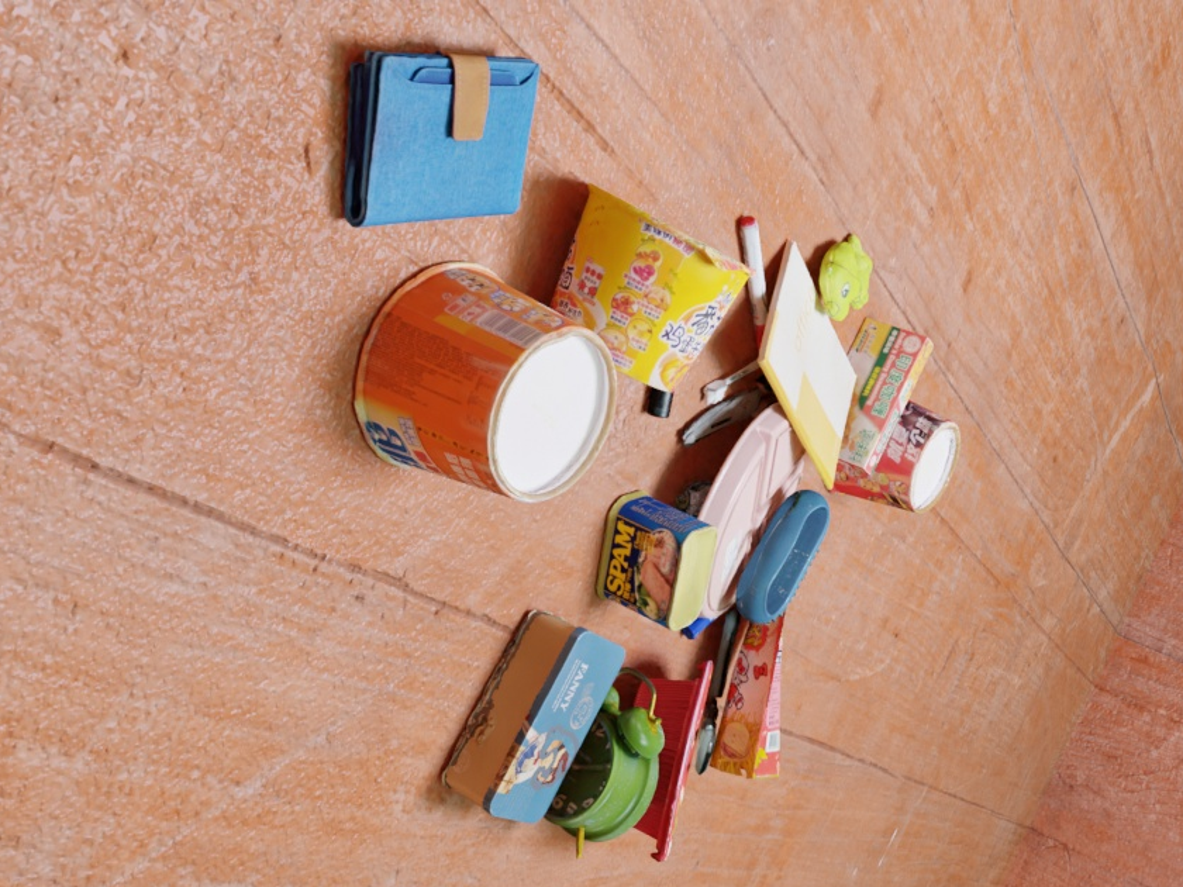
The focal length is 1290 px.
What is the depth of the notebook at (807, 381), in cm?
123.9
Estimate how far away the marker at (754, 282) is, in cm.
116.9
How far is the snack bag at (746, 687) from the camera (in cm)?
134.2
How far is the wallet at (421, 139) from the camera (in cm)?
79.9
